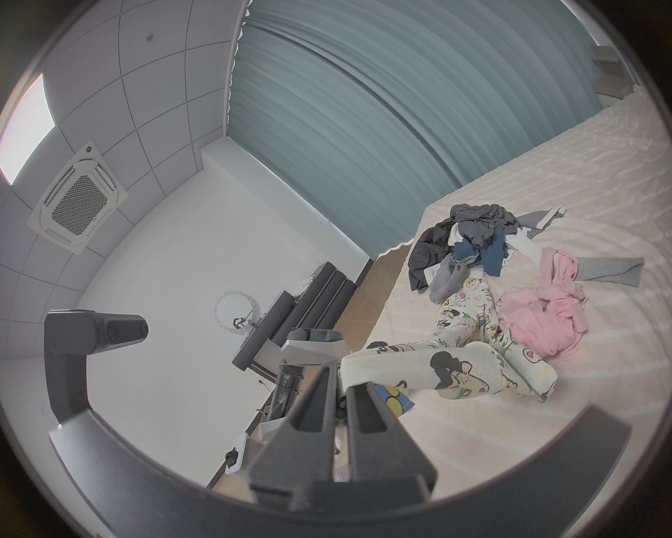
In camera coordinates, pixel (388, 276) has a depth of 78.1 inches.
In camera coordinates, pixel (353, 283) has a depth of 96.5 inches.
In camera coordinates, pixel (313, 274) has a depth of 96.2 inches.
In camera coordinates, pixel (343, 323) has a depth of 81.2 inches.
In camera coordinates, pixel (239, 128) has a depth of 73.0 inches.
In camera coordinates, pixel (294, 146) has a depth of 69.0 inches.
